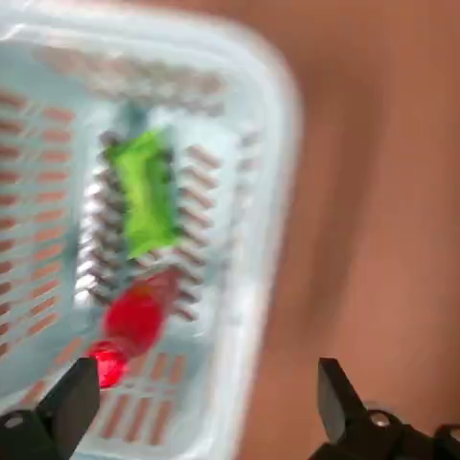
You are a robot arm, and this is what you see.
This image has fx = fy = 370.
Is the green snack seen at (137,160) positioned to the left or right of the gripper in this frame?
left
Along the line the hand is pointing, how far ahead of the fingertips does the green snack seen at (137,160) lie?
8.6 in
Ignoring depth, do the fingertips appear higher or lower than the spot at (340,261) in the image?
lower
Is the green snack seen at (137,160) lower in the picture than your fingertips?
no
